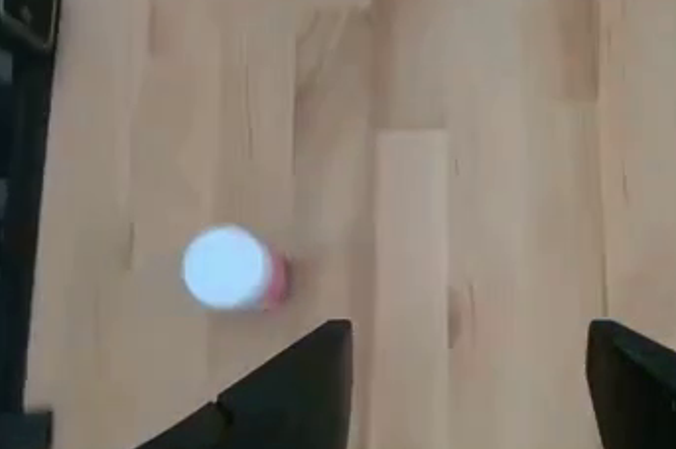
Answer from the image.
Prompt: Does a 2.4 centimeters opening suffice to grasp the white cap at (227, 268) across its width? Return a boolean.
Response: false

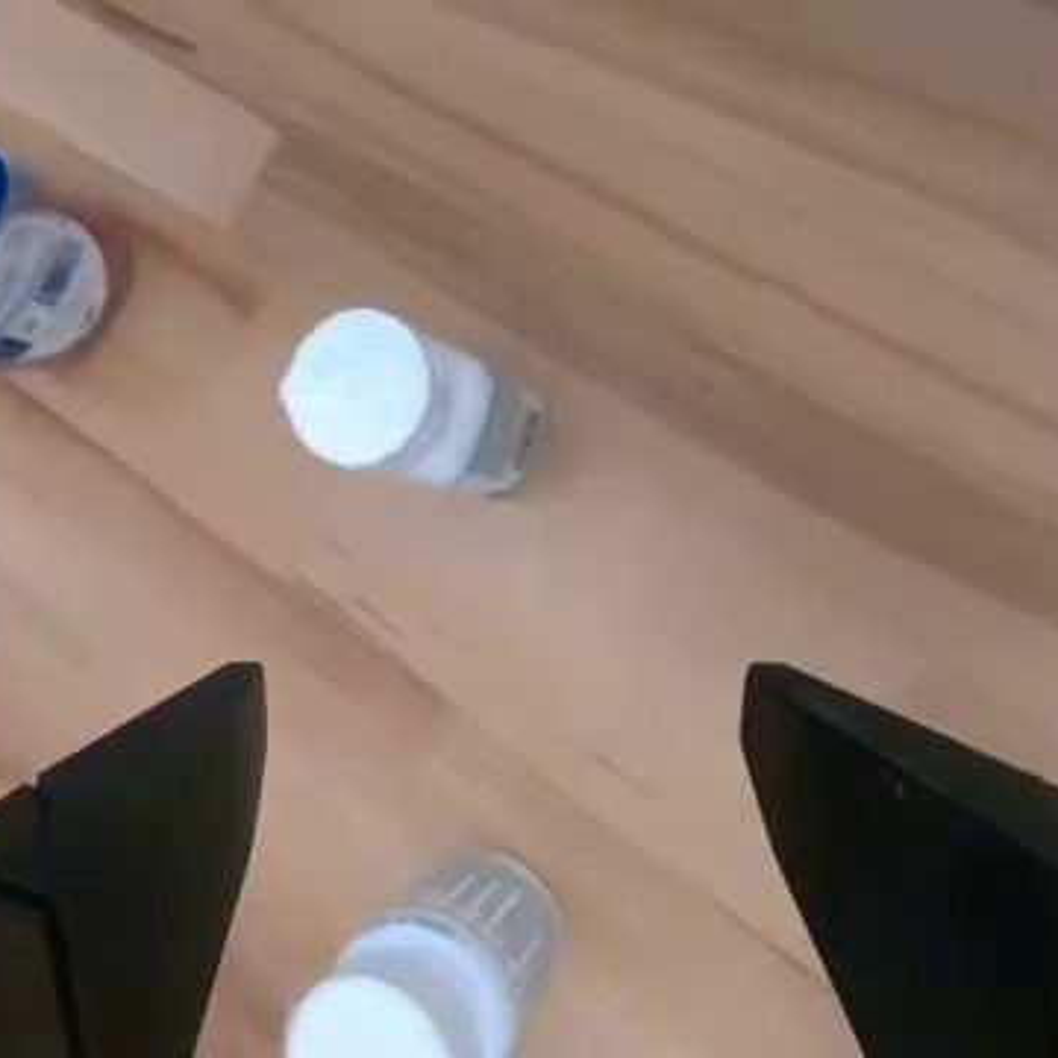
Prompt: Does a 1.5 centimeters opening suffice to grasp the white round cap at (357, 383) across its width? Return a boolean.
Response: false

